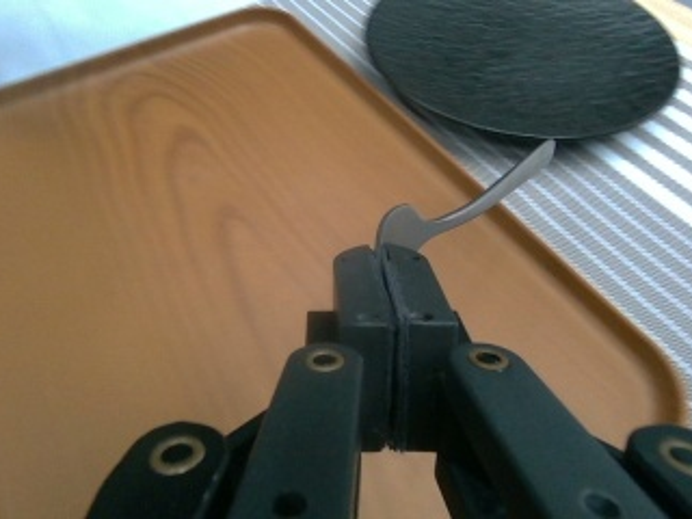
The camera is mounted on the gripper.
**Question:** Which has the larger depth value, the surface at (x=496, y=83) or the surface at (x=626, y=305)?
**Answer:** The surface at (x=496, y=83)

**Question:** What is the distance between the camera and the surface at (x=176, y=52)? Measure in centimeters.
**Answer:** 33.9 cm

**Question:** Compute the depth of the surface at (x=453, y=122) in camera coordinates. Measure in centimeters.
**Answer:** 30.1 cm

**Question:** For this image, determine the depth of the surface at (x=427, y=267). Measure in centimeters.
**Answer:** 10.8 cm

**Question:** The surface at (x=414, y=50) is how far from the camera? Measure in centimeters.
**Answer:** 32.5 cm

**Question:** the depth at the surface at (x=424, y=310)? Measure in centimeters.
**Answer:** 8.5 cm

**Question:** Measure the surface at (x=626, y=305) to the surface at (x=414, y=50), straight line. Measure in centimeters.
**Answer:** 21.2 cm

